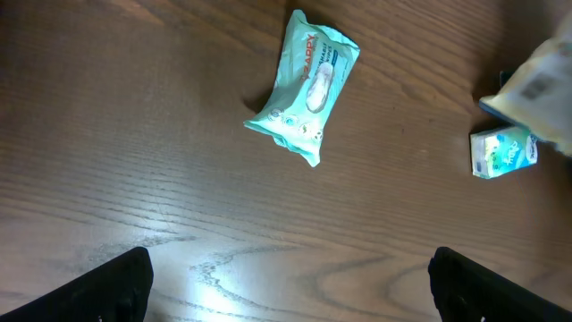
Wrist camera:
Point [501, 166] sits 0.335m from the camera.
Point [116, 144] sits 0.249m from the camera.
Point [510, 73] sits 0.349m from the camera.
